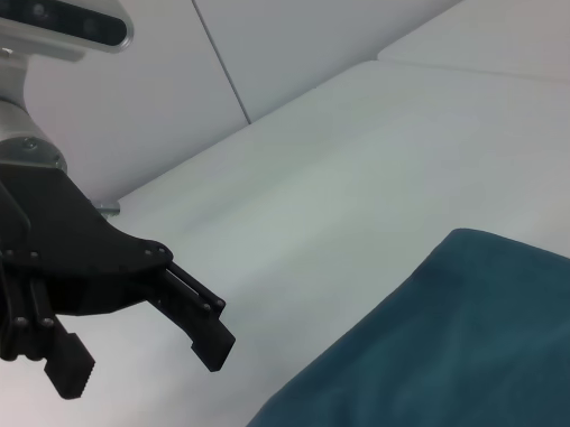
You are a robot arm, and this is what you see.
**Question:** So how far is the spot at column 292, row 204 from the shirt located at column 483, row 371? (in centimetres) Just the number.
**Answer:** 30.7

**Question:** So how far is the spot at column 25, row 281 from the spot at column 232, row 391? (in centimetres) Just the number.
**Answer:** 16.2

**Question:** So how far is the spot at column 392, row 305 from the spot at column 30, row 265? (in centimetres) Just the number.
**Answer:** 21.2

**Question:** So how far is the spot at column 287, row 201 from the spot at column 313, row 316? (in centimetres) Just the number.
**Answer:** 19.0

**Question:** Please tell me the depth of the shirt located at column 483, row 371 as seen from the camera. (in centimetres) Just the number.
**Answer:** 33.1

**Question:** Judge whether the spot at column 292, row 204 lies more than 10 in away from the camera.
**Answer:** Yes

